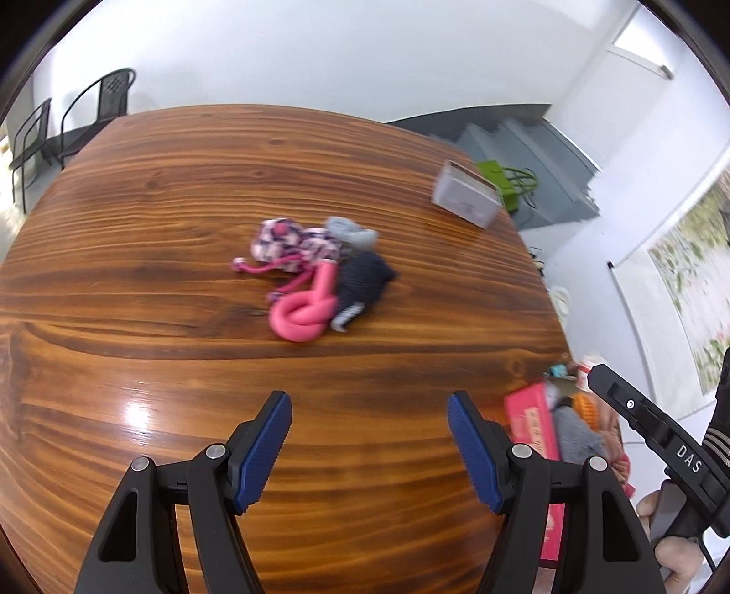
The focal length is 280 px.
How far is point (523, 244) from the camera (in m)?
0.48
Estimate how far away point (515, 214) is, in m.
1.09
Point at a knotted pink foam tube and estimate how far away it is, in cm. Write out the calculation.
Position in the image: (300, 316)
Edges: (279, 336), (335, 284)
Apparent size = √((335 - 279)² + (336 - 284)²) = 76 px
Physical size ≈ 6.9 cm
Depth = focal length × physical size / apparent size = 280 × 6.9 / 76 = 25.4 cm
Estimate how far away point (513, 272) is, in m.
0.42
